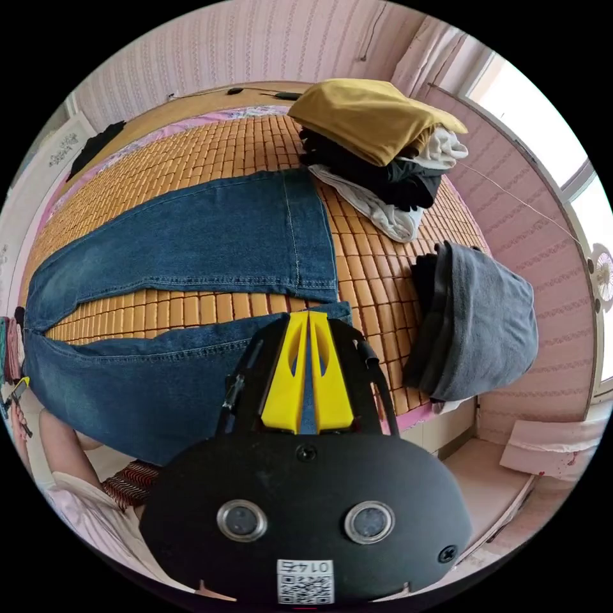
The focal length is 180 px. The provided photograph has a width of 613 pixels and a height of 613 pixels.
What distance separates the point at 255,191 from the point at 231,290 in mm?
178

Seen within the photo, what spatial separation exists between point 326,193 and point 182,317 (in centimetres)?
30.0

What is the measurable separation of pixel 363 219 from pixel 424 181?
0.130 m

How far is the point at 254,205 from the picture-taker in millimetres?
244

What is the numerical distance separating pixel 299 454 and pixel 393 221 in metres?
0.317

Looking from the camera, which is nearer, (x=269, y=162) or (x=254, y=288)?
(x=254, y=288)

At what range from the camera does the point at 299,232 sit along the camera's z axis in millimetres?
241

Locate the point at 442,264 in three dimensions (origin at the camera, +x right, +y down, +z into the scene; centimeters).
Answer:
(18.1, -6.3, 19.2)

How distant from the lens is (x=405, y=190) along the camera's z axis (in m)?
0.217

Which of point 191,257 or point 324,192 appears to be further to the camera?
point 324,192

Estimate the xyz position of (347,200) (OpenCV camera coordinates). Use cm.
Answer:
(7.0, -19.3, 27.2)

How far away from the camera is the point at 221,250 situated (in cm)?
22.1

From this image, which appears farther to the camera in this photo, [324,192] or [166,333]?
[324,192]

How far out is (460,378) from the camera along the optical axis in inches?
6.44

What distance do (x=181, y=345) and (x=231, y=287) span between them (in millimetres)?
95

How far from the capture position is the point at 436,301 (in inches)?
7.55

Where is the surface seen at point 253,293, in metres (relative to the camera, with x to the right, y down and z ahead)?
(-0.068, -0.023, 0.218)

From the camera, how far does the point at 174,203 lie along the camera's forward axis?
0.230m

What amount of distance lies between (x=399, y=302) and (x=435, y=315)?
58mm

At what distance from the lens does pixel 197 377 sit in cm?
17.7

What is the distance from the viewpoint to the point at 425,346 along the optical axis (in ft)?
0.651
